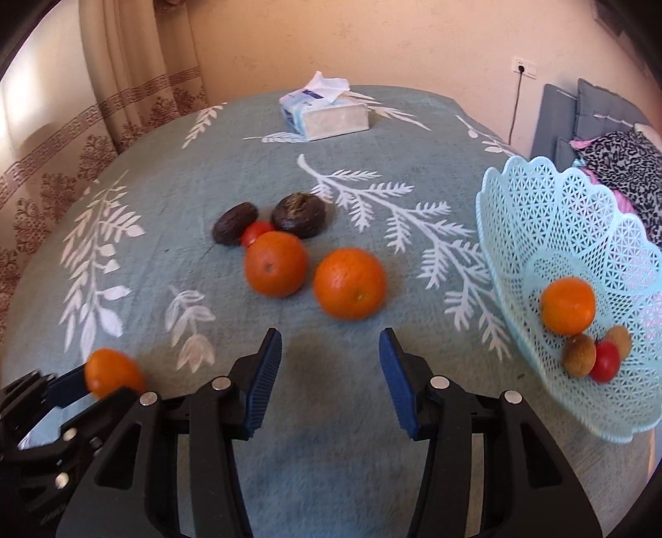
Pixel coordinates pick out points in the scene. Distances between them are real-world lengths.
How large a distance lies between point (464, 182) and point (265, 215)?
19.8 centimetres

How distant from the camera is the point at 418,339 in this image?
13.1cm

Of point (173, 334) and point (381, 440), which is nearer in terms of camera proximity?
point (381, 440)

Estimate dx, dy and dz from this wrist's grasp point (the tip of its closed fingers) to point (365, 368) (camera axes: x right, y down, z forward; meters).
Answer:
(0.019, 0.014, -0.005)

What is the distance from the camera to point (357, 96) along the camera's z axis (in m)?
0.40

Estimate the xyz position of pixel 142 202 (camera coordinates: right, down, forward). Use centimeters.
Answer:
(-23.9, -8.9, 25.6)

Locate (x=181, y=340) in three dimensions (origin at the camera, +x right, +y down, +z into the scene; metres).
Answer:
(-0.095, 0.045, 0.142)

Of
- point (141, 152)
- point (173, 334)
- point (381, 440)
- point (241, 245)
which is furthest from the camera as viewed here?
point (141, 152)

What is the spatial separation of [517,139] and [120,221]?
1.65 meters

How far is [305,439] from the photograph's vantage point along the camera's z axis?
10.2 cm

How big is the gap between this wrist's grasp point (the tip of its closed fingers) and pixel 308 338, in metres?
0.01

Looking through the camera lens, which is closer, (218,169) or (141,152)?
(218,169)

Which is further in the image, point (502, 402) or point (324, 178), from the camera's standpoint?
point (324, 178)

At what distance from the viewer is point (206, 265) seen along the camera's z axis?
180 mm

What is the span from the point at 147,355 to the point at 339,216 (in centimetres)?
17.8

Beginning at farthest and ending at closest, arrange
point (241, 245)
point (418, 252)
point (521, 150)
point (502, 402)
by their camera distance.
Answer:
point (521, 150) → point (241, 245) → point (418, 252) → point (502, 402)

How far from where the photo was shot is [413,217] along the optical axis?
19.4cm

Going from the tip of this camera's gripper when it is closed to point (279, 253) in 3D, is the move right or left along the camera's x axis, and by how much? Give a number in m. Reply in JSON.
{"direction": "left", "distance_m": 0.028}

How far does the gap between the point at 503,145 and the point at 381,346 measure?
36.6cm

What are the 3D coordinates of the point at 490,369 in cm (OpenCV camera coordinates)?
(9.0, 5.4, 11.3)

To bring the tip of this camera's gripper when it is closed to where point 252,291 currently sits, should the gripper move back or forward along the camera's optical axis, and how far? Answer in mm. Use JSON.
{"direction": "forward", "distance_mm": 33}

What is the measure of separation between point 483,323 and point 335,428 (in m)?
0.10

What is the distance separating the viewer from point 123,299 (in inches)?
6.46

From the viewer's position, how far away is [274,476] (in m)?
0.09

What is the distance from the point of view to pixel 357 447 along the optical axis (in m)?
0.10

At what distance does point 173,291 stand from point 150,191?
20.2cm

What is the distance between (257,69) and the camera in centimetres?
79.1
